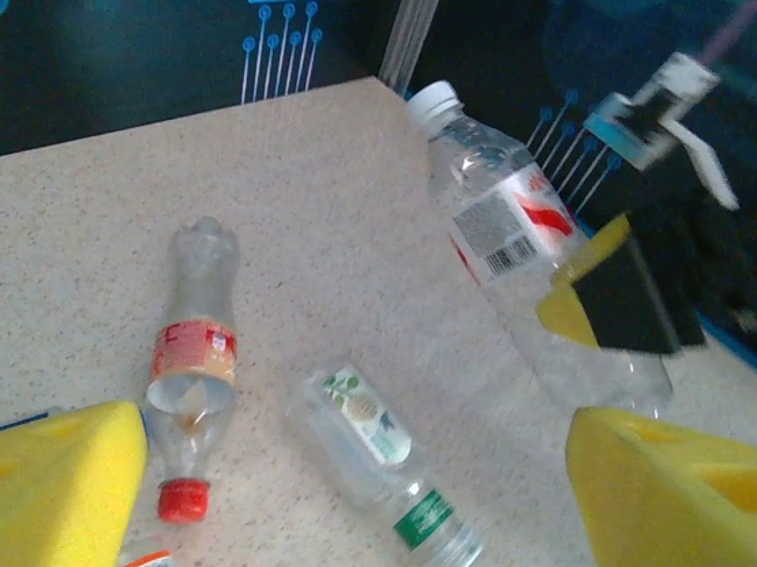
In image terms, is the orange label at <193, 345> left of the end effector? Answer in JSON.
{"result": true}
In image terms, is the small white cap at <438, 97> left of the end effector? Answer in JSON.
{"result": false}
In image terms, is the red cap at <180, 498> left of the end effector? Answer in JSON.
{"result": true}
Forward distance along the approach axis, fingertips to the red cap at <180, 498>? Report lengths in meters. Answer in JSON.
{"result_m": 0.146}
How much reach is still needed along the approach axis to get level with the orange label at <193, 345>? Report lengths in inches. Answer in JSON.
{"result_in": 9.1}
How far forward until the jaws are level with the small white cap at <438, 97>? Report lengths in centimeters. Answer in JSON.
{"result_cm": 25.6}
